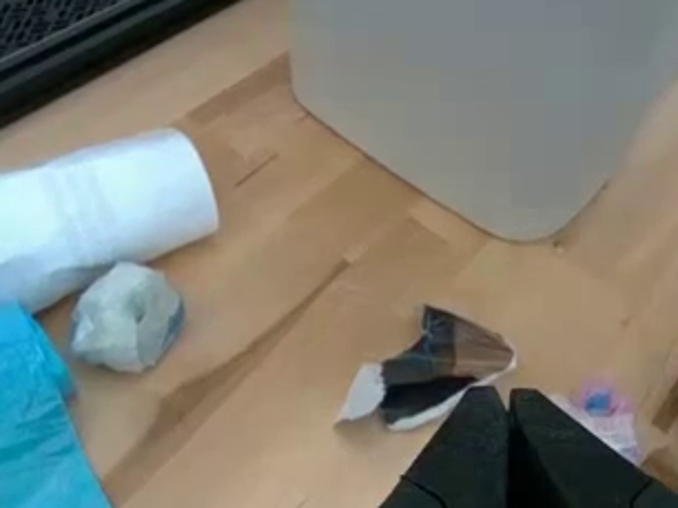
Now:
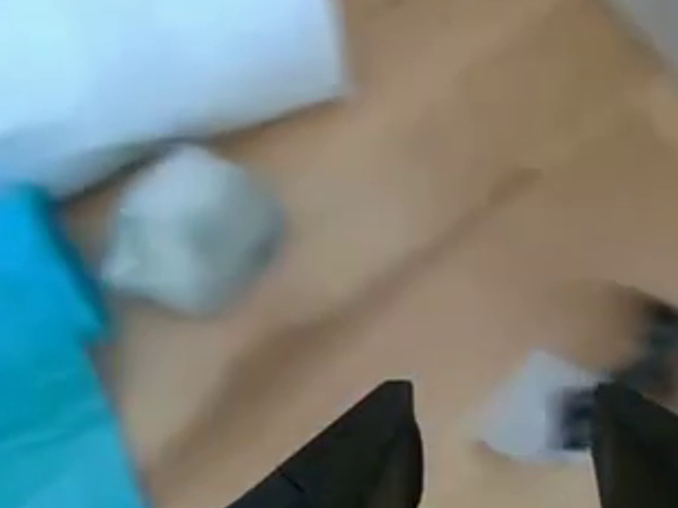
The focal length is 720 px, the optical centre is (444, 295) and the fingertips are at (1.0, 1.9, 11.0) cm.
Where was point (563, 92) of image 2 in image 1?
[360, 215]
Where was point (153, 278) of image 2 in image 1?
[107, 340]
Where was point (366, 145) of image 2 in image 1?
[236, 261]
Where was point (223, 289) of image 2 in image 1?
[153, 351]
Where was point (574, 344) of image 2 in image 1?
[390, 355]
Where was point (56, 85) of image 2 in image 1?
[37, 234]
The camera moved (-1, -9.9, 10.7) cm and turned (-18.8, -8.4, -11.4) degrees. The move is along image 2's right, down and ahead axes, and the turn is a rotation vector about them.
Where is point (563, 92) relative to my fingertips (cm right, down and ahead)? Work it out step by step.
Match in image 1: (360, 215)
Lens distortion: small
Corrected for the turn = (360, 215) rotated by (18.8, 8.4, 11.4) degrees = (507, -47)
Disparity in y = -47 - 92 = -139 px
Pixels from centre = -47 - 295 = -342 px
Depth = (focal length · move down - pixels from centre · move ahead) / disparity = (720 · (-9.9) - (-342) · 10.7) / (-139) = (-7128 - (-3659.4)) / (-139) = -3468.6 / (-139) = 25.0 cm
Right of the camera = (x - centre x) · depth / focal length = (563 - 444) · 25.0 / 720 = 4.1 cm
Down from the camera = (y - centre y) · depth / focal length = (92 - 295) · 25.0 / 720 = -7.0 cm
Offset = (right, down, depth) - fingertips = (4.1, -7.0, 25.0) - (1.0, 1.9, 11.0) = (3.1, -8.9, 14.0) cm
Between the fingers? no
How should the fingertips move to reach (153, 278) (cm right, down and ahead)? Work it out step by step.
Match in image 1: (107, 340)
Lens distortion: small
Corrected for the turn = (107, 340) rotated by (18.8, 8.4, 11.4) degrees = (237, 46)
Disparity in y = 46 - 278 = -232 px
Pixels from centre = 46 - 295 = -249 px
Depth = (focal length · move down - pixels from centre · move ahead) / disparity = (720 · (-9.9) - (-249) · 10.7) / (-232) = (-7128 - (-2664.3)) / (-232) = -4463.7 / (-232) = 19.2 cm
Right of the camera = (x - centre x) · depth / focal length = (153 - 444) · 19.2 / 720 = -7.8 cm
Down from the camera = (y - centre y) · depth / focal length = (278 - 295) · 19.2 / 720 = -0.5 cm
Offset = (right, down, depth) - fingertips = (-7.8, -0.5, 19.2) - (1.0, 1.9, 11.0) = (-8.8, -2.4, 8.2) cm
Between the fingers? no
